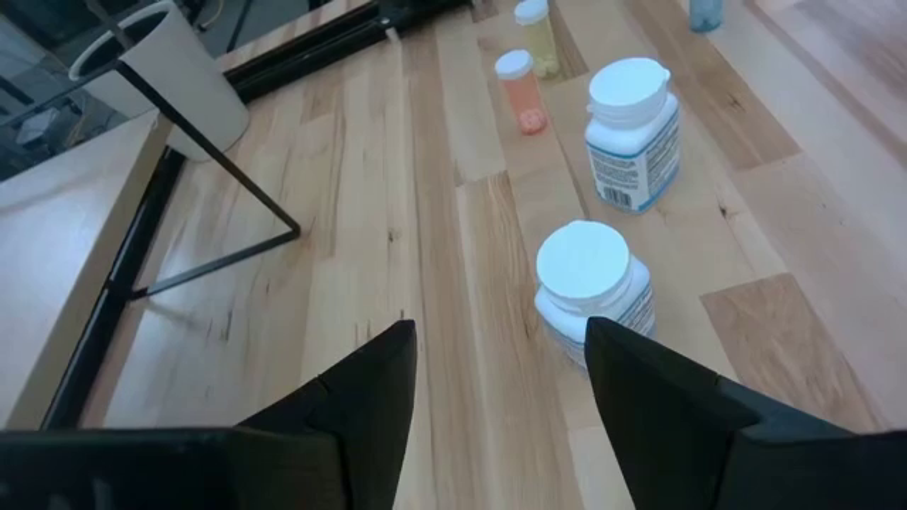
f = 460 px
The real width of the white bottle at [634, 125] is roughly 0.055 m.
At its longest, the white bottle at [634, 125] measures roughly 0.091 m.
A straight line from the small pale bottle at [515, 63] to the white bottle at [634, 125] would be 0.123 m long.
